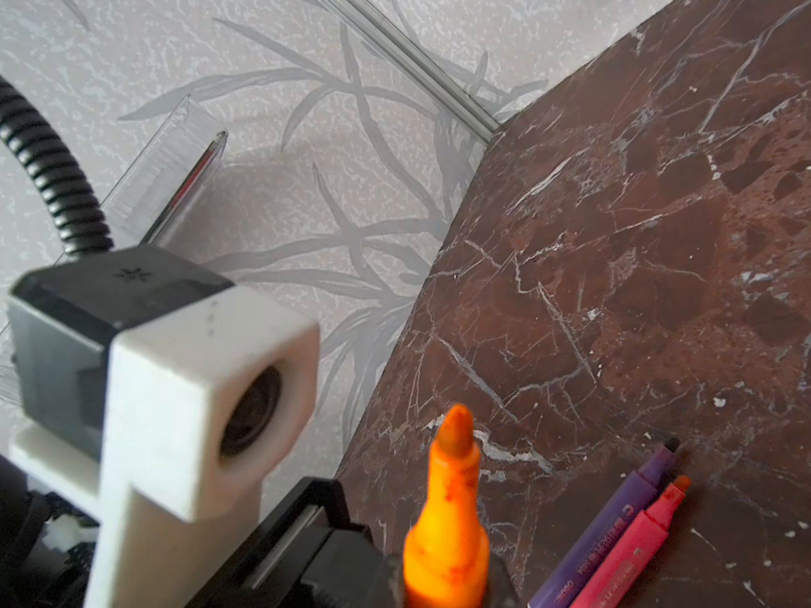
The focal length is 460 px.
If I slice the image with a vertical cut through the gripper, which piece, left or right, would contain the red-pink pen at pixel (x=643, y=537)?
right

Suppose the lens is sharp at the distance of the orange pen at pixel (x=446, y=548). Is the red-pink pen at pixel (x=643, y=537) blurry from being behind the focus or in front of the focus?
behind the focus

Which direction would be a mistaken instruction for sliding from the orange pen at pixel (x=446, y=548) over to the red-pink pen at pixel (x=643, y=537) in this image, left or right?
left

